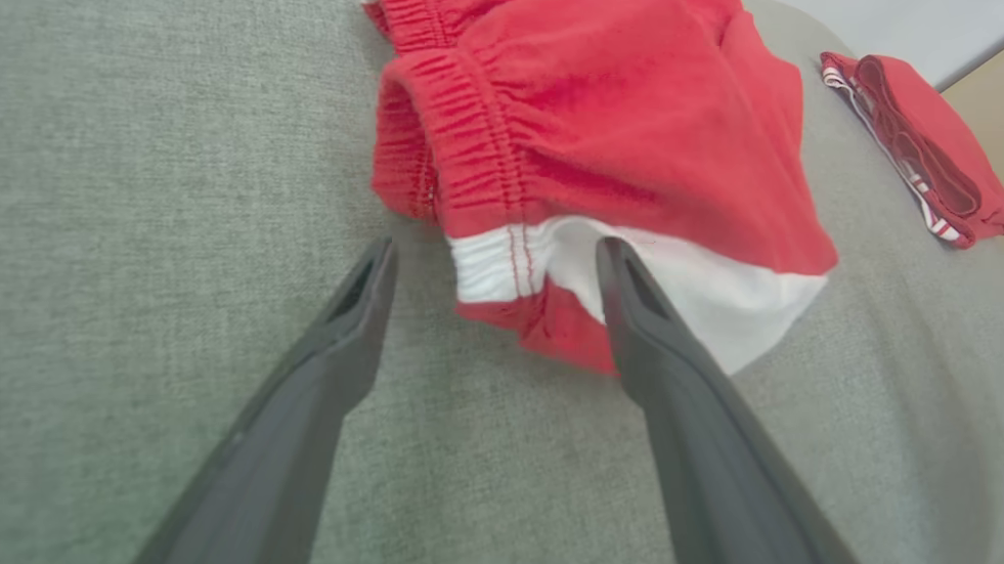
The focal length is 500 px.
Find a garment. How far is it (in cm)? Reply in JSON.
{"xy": [924, 137], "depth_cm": 35.3}
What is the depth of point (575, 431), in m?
0.15
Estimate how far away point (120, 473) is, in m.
0.10
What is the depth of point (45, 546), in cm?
9.0
